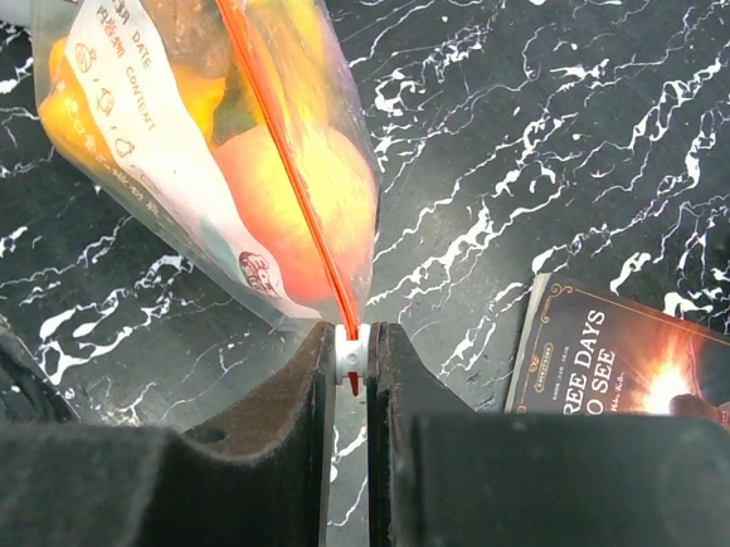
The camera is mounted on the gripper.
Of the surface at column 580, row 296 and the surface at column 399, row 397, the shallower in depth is the surface at column 399, row 397.
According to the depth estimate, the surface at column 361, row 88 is 442 mm from the camera.
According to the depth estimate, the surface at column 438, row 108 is 452 mm from the camera.
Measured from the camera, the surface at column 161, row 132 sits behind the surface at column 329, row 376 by 81 mm.
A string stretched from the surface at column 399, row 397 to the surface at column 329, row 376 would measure 19 mm.
